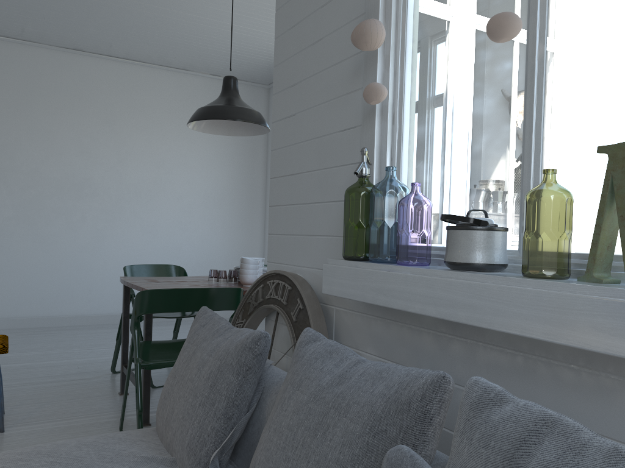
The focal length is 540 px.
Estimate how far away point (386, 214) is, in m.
1.804
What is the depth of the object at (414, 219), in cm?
174.6
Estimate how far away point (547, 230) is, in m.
1.271
